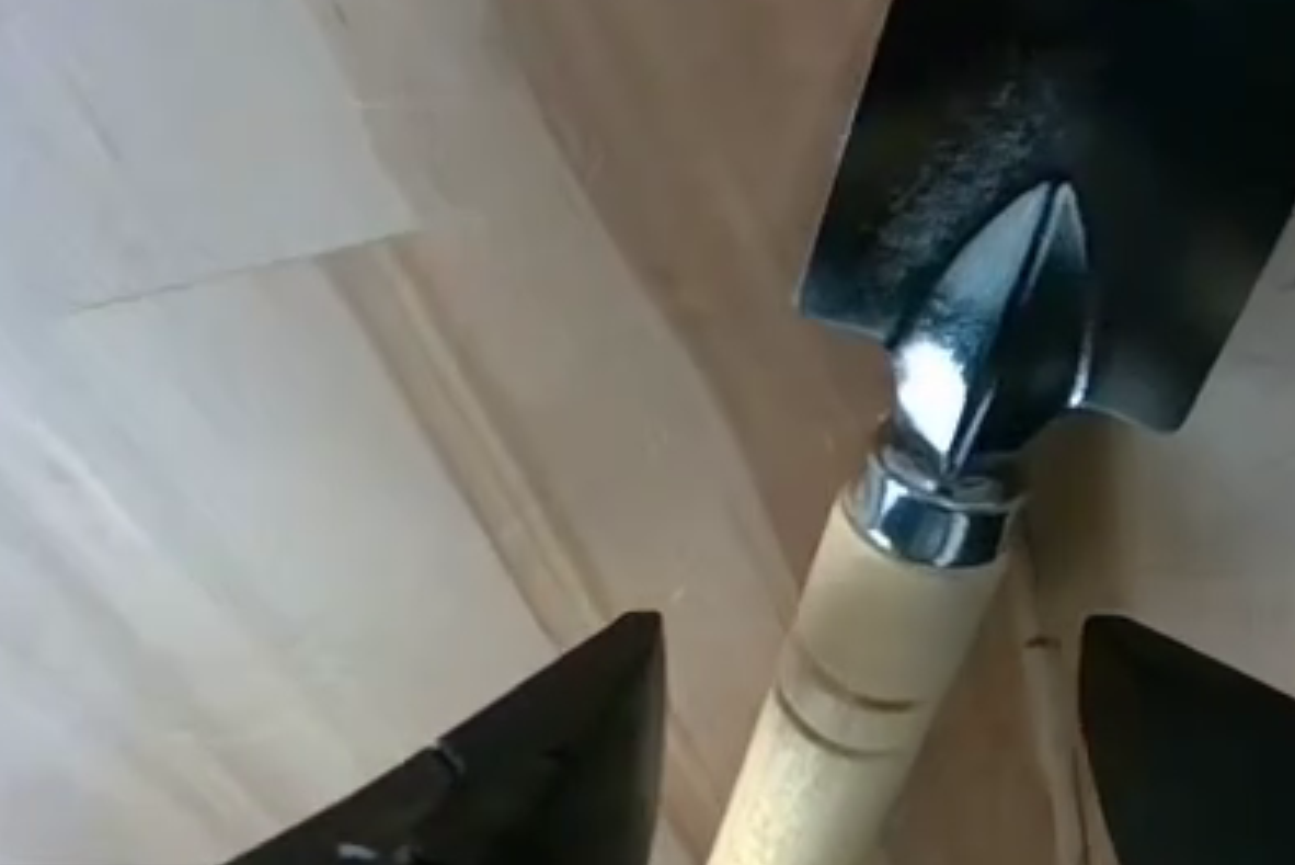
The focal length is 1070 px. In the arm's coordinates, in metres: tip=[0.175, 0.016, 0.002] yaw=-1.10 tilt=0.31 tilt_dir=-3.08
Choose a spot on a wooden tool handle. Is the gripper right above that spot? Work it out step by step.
Wooden tool handle: pixel (885, 619)
Going straight down, the gripper lands at: (879, 685)
Gap right in the image ≈ 0.001 m
Gap up in the image ≈ 0.014 m
Image right, in the arm's axes = (cos(yaw), sin(yaw)) = (cos(-1.10), sin(-1.10)) = (0.454, -0.891)
Image up, in the arm's axes = (-sin(yaw), cos(yaw)) = (0.891, 0.454)
Move = gap right × image right + gap up × image up = 0.001 × (0.454, -0.891) + 0.014 × (0.891, 0.454) = (0.013, 0.005) m
Target = tip + move = (0.175, 0.016) + (0.013, 0.005) = (0.188, 0.021) m
Length of the move = √(0.013² + 0.005²) = 0.014 m
Lined up (within 0.02 m)? 0.014 < 0.02, so yes
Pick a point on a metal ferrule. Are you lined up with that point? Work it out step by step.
Metal ferrule: pixel (928, 521)
Going straight down, the gripper lands at: (879, 685)
Gap right in the image ≈ 0.004 m
Gap up in the image ≈ 0.025 m
Image right, in the arm's axes = (cos(yaw), sin(yaw)) = (cos(-1.10), sin(-1.10)) = (0.454, -0.891)
Image up, in the arm's axes = (-sin(yaw), cos(yaw)) = (0.891, 0.454)
Move = gap right × image right + gap up × image up = 0.004 × (0.454, -0.891) + 0.025 × (0.891, 0.454) = (0.024, 0.008) m
Target = tip + move = (0.175, 0.016) + (0.024, 0.008) = (0.199, 0.024) m
Length of the move = √(0.024² + 0.008²) = 0.025 m
Lined up (within 0.02 m)? 0.025 ≥ 0.02, so no
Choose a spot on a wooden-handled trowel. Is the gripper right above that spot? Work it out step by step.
Wooden-handled trowel: pixel (1125, 34)
Going straight down, the gripper lands at: (879, 685)
Gap right in the image ≈ 0.013 m
Gap up in the image ≈ 0.064 m
Image right, in the arm's axes = (cos(yaw), sin(yaw)) = (cos(-1.10), sin(-1.10)) = (0.454, -0.891)
Image up, in the arm's axes = (-sin(yaw), cos(yaw)) = (0.891, 0.454)
Move = gap right × image right + gap up × image up = 0.013 × (0.454, -0.891) + 0.064 × (0.891, 0.454) = (0.063, 0.017) m
Target = tip + move = (0.175, 0.016) + (0.063, 0.017) = (0.238, 0.033) m
Length of the move = √(0.063² + 0.017²) = 0.065 m
Lined up (within 0.02 m)? 0.065 ≥ 0.02, so no
